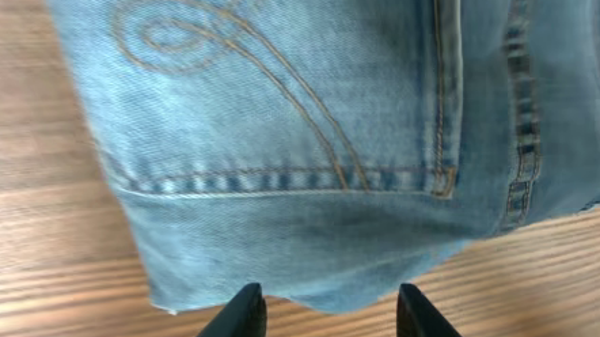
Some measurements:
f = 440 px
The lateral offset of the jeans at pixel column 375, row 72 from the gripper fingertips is 2 cm right.
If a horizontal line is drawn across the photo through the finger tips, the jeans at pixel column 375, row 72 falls above it.
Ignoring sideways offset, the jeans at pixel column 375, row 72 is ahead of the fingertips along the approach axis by 11 cm.
